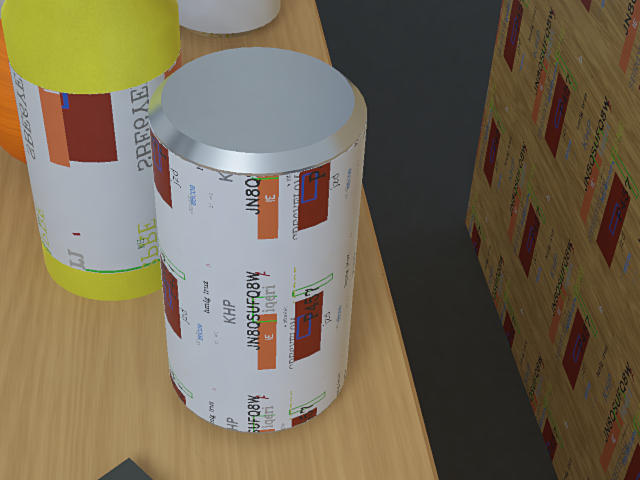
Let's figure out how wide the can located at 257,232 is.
Around 6.3 cm.

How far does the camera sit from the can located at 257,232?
Around 30.3 cm.

